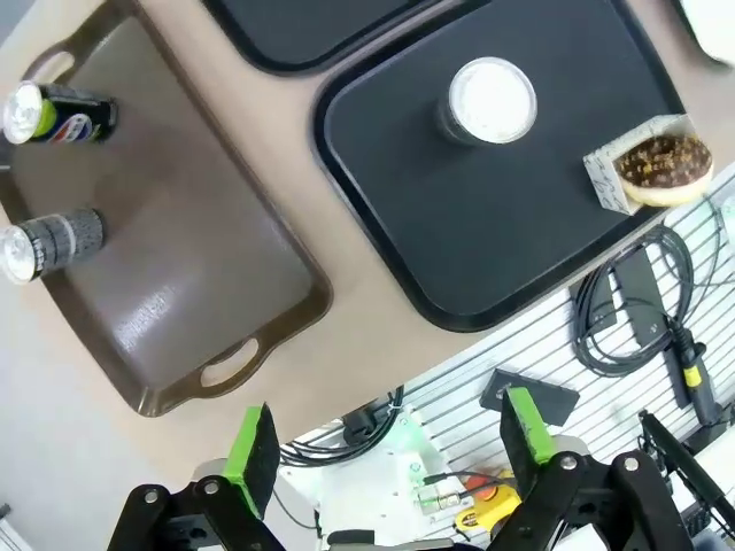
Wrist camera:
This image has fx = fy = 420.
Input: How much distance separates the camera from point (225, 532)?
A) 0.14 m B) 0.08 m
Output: B) 0.08 m
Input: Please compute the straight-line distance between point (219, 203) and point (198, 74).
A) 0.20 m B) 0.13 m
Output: B) 0.13 m
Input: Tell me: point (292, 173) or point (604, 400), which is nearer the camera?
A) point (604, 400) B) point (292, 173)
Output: B) point (292, 173)
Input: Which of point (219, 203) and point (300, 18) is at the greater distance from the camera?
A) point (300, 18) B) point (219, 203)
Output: B) point (219, 203)
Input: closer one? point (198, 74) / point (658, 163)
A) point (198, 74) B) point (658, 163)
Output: B) point (658, 163)
